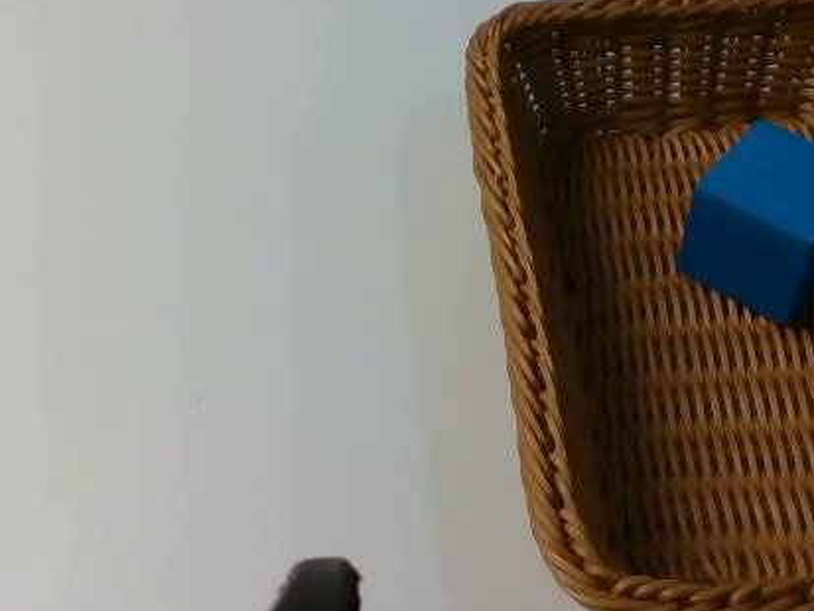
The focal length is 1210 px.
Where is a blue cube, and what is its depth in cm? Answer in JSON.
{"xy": [775, 217], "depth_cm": 45.9}
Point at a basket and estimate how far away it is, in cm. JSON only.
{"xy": [519, 334], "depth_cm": 42.8}
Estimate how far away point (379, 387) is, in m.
0.49
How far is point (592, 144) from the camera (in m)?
0.57
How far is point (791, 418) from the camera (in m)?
0.47
